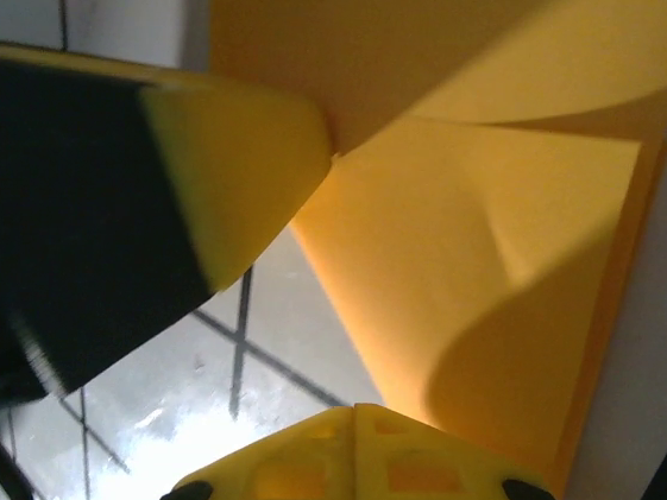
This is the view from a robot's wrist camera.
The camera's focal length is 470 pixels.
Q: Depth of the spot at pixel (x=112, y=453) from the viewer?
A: 21.2 centimeters
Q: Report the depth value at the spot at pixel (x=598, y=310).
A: 7.5 centimeters
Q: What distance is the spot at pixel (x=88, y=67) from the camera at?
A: 7.3 centimeters
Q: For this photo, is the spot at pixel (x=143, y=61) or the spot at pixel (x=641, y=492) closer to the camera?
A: The spot at pixel (x=641, y=492)
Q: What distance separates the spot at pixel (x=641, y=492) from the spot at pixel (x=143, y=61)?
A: 15.7 centimeters
